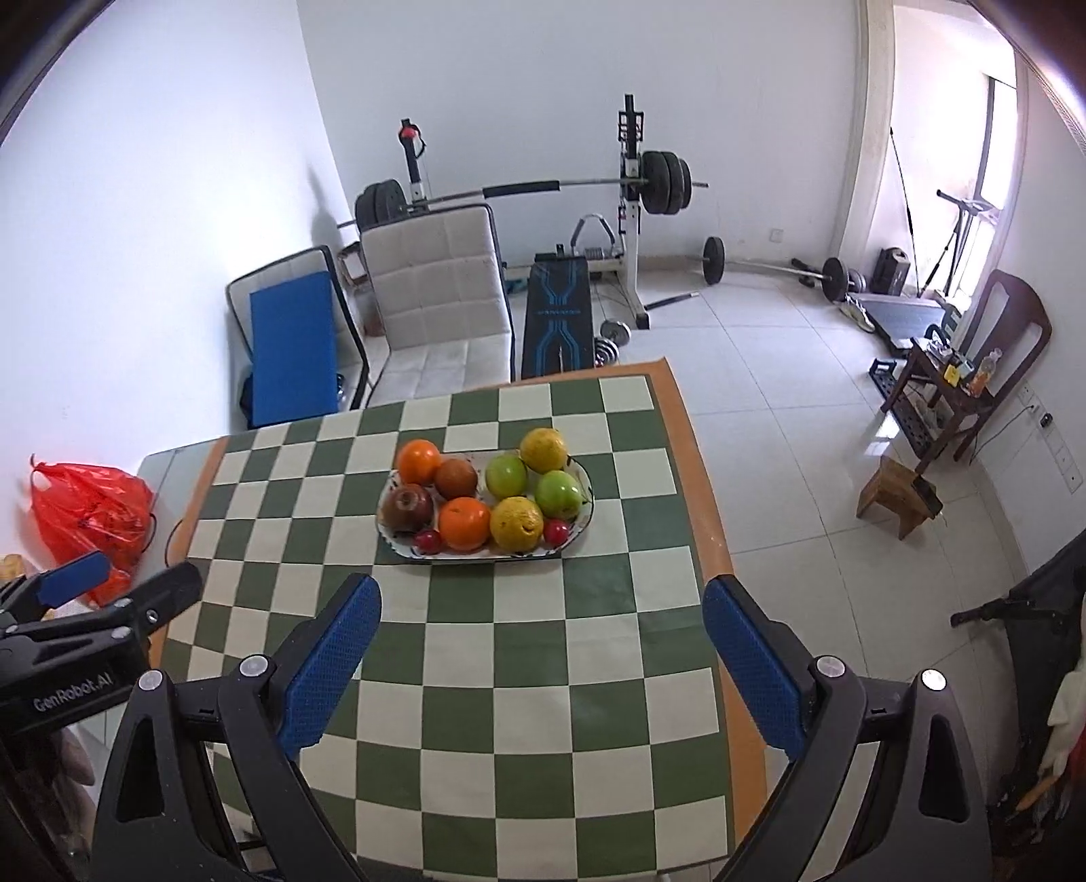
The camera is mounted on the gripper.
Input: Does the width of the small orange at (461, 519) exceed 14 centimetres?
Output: No
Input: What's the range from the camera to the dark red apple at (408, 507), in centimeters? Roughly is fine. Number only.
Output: 46
